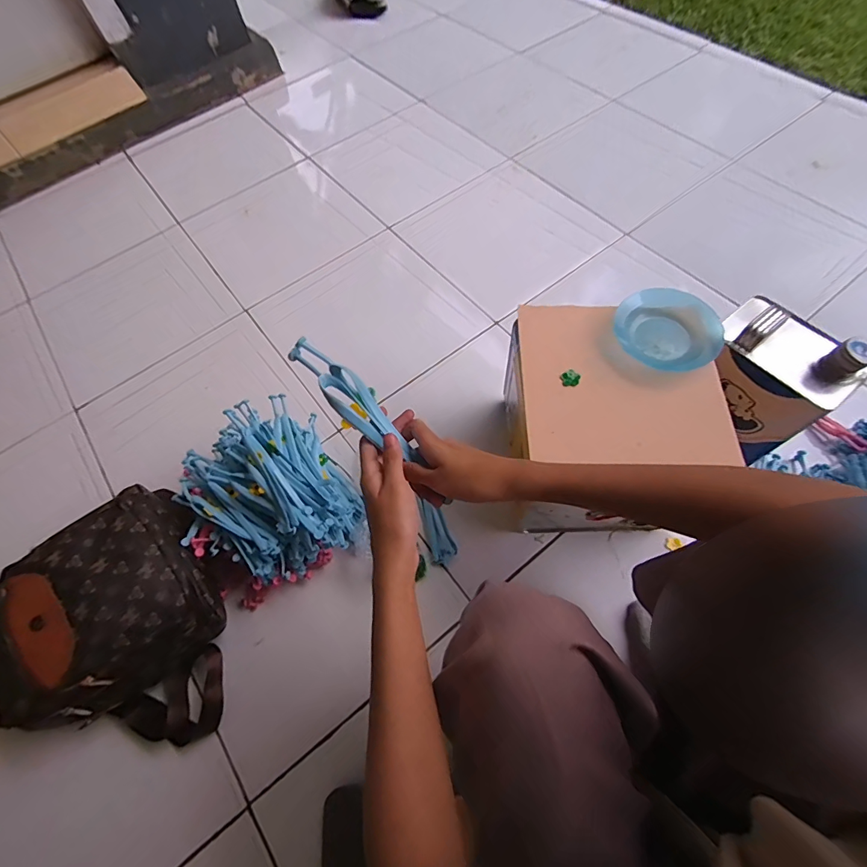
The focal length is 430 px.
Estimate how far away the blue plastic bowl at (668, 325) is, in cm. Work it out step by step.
Opposite edges: (613, 330), (724, 330)
True size ≈ 14.0 cm
Apparent size = 724 − 613 = 111 px
Distance = focal length × true size / apparent size = 430 × 14.0 / 111 = 54.2 cm
